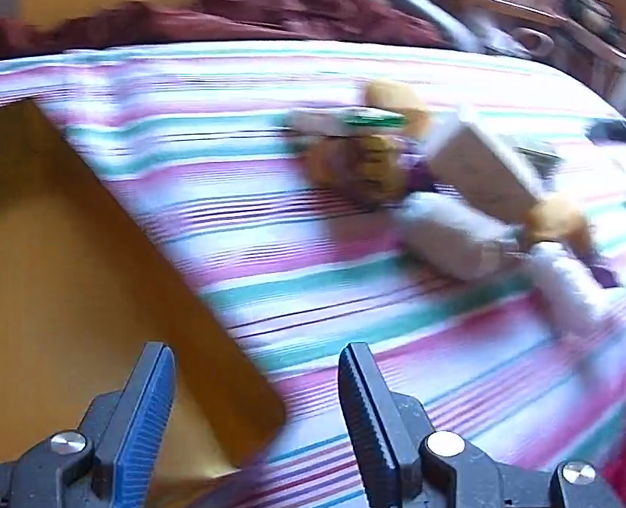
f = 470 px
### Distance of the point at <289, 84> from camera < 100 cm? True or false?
True

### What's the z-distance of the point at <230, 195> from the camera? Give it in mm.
It's 318 mm away.

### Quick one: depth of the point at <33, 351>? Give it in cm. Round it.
The camera is 21 cm from the point at <33, 351>.

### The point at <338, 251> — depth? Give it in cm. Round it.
Around 31 cm.

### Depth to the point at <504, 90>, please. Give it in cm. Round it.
Roughly 60 cm from the viewpoint.

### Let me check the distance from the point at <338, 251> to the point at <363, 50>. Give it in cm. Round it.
My estimate is 36 cm.

